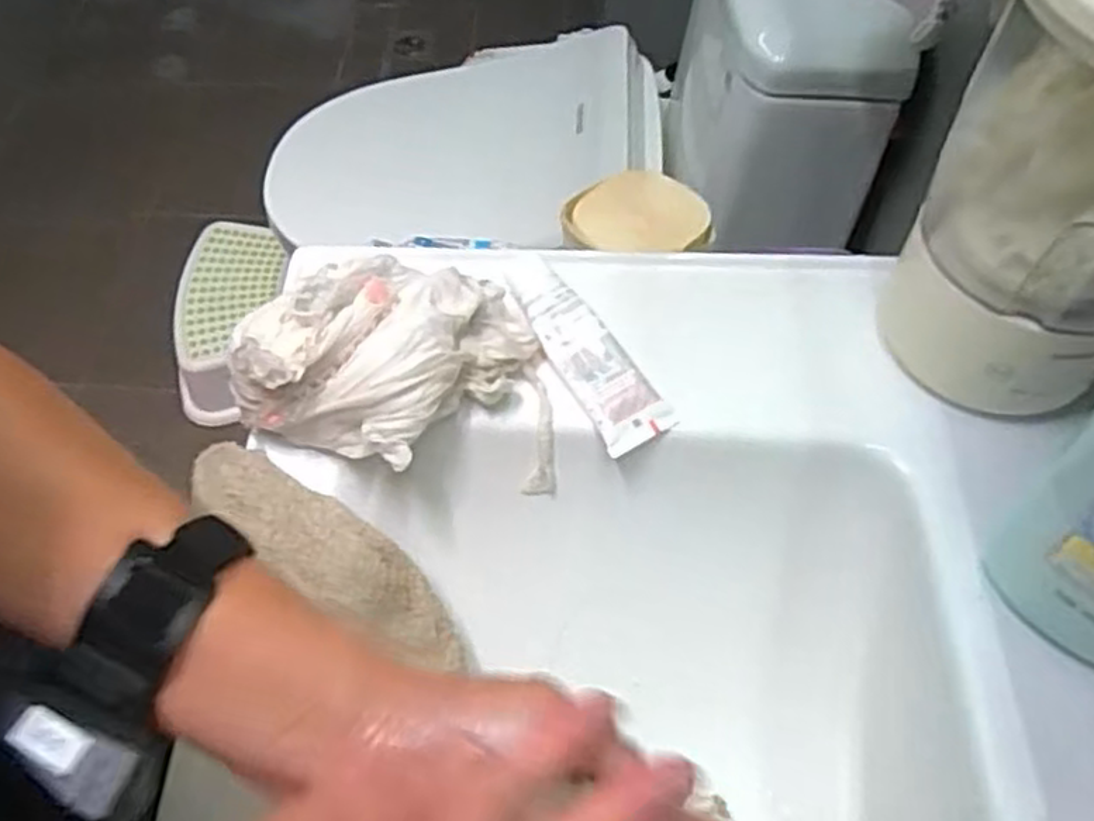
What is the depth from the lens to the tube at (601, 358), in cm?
55.9
